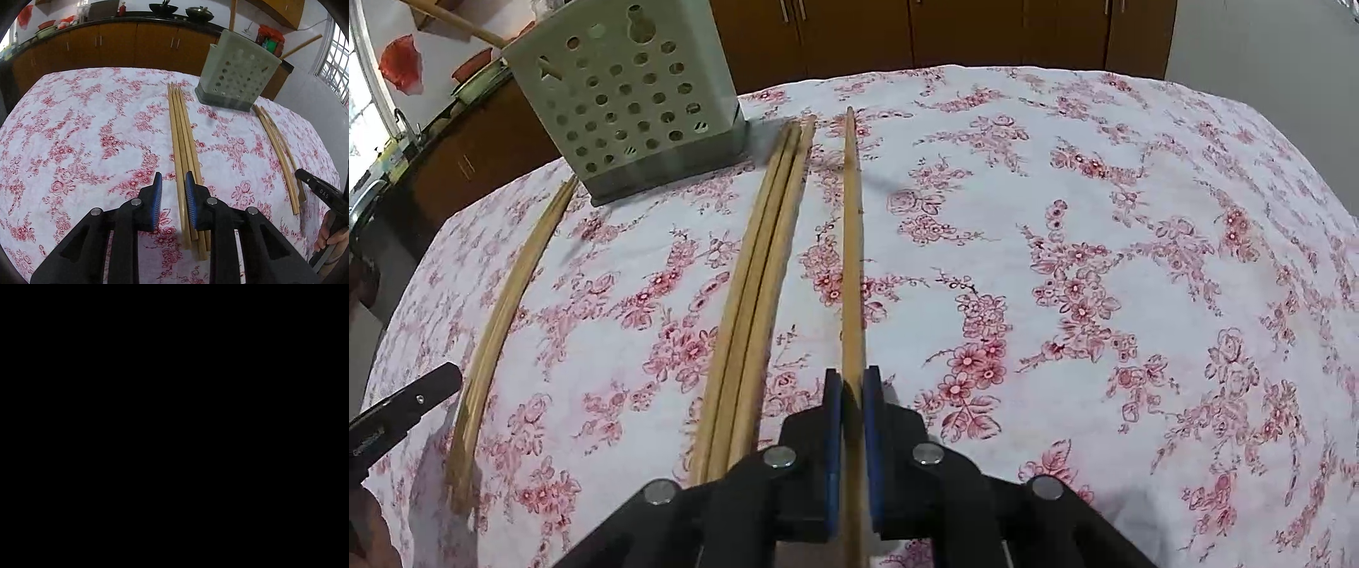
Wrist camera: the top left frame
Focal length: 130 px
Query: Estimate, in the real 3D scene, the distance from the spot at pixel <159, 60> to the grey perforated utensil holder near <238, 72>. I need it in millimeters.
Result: ~1226 millimeters.
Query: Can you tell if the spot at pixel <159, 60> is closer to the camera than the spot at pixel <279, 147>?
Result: No.
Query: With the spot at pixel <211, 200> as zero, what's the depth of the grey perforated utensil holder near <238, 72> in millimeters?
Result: ~111 millimeters.
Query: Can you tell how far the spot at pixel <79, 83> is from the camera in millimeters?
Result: ~219 millimeters.
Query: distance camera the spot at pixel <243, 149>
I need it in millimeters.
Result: ~191 millimeters.
